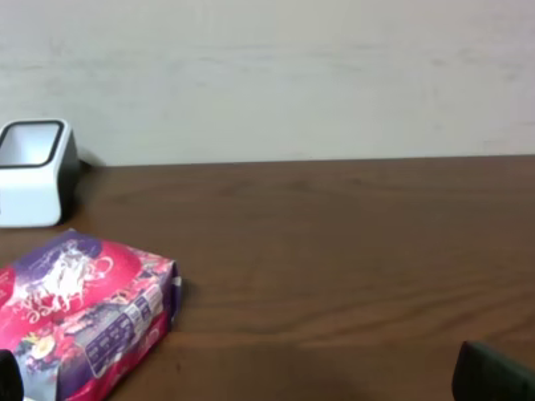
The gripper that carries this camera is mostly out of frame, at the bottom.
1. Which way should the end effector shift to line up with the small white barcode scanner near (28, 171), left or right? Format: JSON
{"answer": "left"}
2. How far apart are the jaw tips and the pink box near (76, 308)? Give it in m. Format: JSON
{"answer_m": 0.211}
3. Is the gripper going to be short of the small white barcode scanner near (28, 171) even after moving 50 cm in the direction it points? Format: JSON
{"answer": false}
